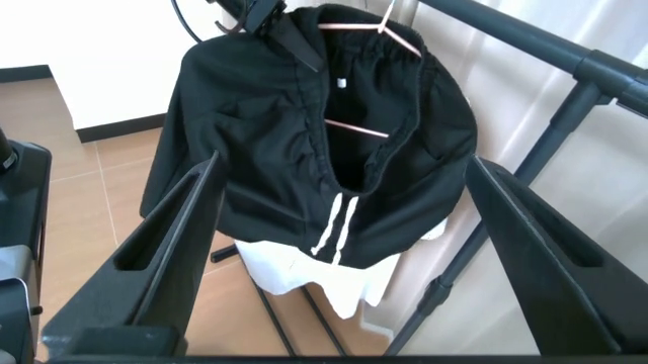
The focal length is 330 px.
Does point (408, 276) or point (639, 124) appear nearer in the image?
point (639, 124)

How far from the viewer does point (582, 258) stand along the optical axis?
92 millimetres

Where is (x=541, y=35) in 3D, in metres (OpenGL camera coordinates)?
(0.204, 0.136, -0.297)

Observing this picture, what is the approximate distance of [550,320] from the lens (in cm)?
9.2

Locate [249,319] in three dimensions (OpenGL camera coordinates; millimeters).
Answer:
(-280, -533, -1266)

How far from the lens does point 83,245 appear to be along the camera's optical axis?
138.1 centimetres

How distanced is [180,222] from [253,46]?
1.050ft

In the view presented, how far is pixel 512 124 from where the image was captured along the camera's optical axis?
57.6 cm

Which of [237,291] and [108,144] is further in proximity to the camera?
[108,144]

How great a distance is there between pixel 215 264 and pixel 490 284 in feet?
3.559

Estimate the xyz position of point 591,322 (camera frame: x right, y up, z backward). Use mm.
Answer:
(64, -33, -76)

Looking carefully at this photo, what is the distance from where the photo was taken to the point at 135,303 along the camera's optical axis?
7.8 centimetres

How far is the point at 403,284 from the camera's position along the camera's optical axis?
1.035m

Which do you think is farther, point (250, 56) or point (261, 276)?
point (261, 276)

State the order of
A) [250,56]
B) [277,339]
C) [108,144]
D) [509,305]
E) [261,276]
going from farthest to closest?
[108,144] > [277,339] > [261,276] > [509,305] > [250,56]

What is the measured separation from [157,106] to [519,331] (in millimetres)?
2076

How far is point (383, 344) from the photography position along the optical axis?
4.127ft

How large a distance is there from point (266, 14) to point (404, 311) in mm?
1062

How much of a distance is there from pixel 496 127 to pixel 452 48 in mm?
173

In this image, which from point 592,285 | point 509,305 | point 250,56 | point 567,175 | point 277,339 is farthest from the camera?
point 277,339

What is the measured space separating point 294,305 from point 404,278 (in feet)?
1.707

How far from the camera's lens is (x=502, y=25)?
0.323 meters

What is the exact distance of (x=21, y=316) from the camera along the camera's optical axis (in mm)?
373
